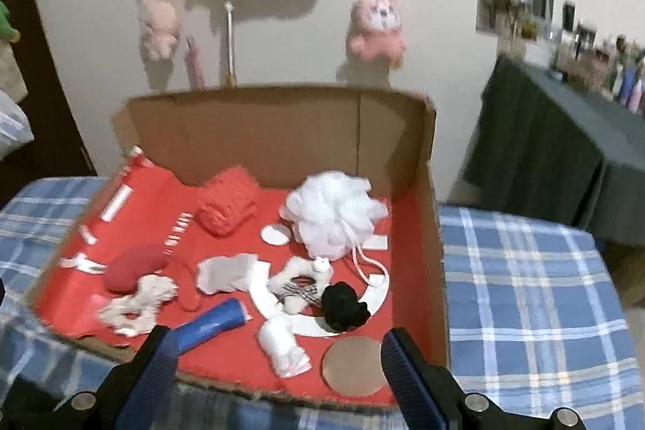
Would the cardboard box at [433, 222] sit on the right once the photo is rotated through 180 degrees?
no
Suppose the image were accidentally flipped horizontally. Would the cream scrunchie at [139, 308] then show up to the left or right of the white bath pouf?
right
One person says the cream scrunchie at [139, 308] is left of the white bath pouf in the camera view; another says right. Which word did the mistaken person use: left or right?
right
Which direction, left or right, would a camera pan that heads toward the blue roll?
left
